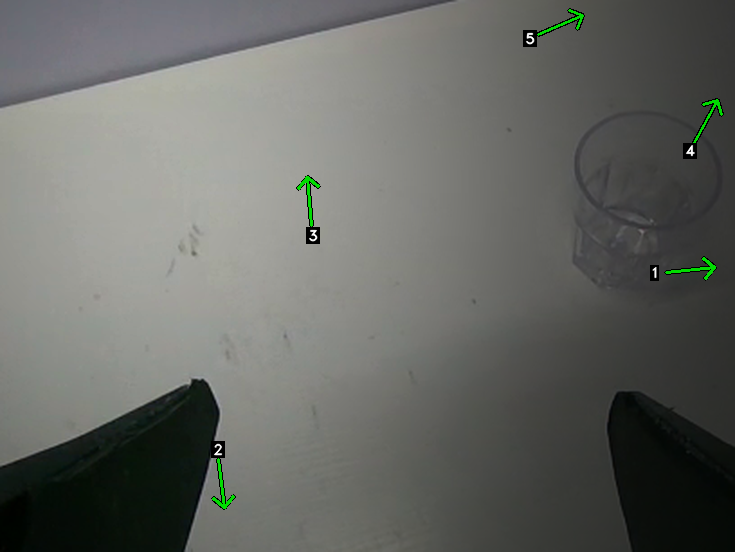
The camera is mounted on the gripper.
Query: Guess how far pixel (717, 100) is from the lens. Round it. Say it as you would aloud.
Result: Fifty-two centimetres
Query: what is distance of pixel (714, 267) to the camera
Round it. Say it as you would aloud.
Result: Forty-five centimetres
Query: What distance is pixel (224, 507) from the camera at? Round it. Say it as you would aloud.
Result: Forty-two centimetres
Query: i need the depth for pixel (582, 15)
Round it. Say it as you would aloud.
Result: Fifty-eight centimetres
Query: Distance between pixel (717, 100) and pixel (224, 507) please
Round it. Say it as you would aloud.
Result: Forty-five centimetres
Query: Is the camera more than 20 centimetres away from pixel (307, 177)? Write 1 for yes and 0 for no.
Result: 1
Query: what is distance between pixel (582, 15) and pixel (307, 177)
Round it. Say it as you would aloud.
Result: Twenty-seven centimetres
